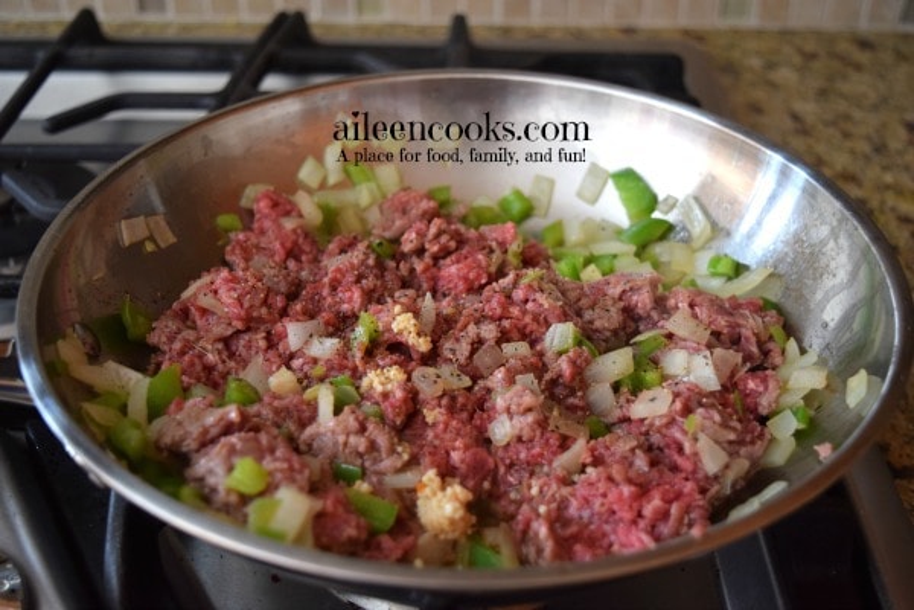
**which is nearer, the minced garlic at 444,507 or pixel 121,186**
the minced garlic at 444,507

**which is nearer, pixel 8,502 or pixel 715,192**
pixel 8,502

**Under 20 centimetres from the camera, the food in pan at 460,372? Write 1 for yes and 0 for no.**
0

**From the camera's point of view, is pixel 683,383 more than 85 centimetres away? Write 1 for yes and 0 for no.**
0

